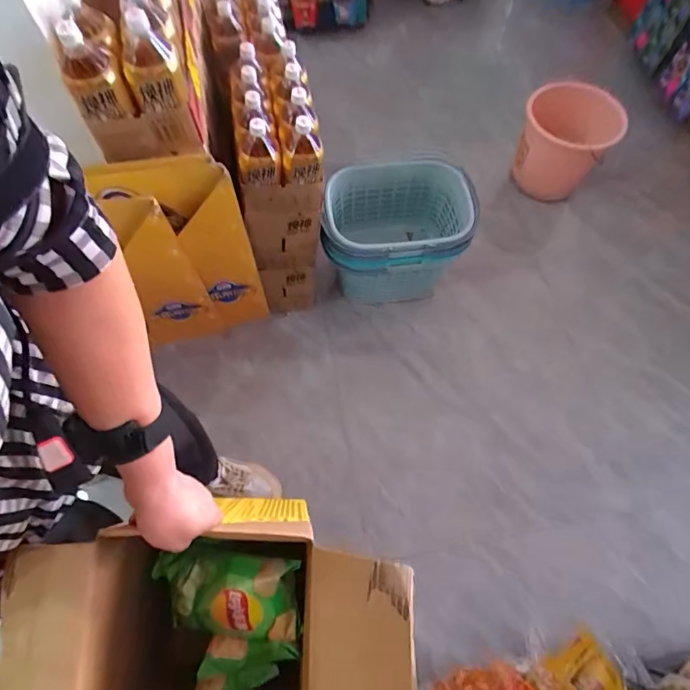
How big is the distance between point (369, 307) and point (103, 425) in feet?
3.726

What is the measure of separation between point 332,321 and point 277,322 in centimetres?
17.0

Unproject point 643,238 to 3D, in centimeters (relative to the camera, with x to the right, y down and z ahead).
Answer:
(108.1, -38.7, 164.5)

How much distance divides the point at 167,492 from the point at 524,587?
1104 mm

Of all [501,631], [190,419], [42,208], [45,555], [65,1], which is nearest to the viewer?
[42,208]

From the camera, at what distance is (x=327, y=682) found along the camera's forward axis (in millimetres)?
440

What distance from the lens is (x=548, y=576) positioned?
1.185 m

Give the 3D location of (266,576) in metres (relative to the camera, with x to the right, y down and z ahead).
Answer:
(-0.099, 0.290, 0.567)

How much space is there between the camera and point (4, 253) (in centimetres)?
25.6

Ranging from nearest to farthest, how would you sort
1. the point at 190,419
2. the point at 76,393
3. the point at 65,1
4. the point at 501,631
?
1. the point at 76,393
2. the point at 65,1
3. the point at 190,419
4. the point at 501,631

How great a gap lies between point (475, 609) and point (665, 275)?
1.297 meters

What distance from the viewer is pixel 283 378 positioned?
128.4 centimetres

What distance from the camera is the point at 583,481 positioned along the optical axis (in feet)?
4.093

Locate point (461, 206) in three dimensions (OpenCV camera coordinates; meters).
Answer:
(0.337, -0.401, 1.315)

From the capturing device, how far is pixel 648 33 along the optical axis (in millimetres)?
1913

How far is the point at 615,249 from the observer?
1677mm

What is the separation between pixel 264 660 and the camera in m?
0.607

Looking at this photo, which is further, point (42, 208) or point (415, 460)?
point (415, 460)

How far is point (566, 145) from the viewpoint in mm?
1550

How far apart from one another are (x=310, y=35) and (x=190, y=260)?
4.709ft

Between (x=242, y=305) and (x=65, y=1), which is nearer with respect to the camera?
(x=65, y=1)

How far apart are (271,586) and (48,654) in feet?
0.763

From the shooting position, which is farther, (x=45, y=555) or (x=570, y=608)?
(x=570, y=608)
